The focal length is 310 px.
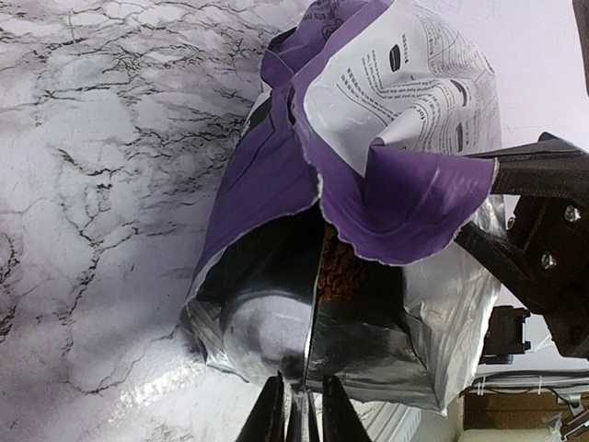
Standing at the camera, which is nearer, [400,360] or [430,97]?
[430,97]

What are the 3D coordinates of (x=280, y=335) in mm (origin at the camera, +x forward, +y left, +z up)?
(98, 7, -36)

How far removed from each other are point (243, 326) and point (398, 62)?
0.142 metres

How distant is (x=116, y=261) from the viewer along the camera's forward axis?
11.4 centimetres

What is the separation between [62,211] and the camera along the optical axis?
0.321ft

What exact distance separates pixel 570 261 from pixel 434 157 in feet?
0.232

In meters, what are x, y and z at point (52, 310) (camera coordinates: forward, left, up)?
(0.089, 0.094, -0.032)

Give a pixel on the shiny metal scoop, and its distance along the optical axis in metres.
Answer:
(258, 327), 0.100 metres

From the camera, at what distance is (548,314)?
0.098 meters

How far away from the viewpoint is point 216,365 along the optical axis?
0.457ft

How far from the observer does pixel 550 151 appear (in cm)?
9.4

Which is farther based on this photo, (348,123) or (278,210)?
(348,123)

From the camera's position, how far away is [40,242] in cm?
8.9

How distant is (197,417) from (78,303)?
80 millimetres

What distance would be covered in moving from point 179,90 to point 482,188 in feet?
0.499

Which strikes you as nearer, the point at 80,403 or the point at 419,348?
the point at 80,403

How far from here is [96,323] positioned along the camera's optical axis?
0.103 meters

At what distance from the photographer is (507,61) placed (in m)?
0.477
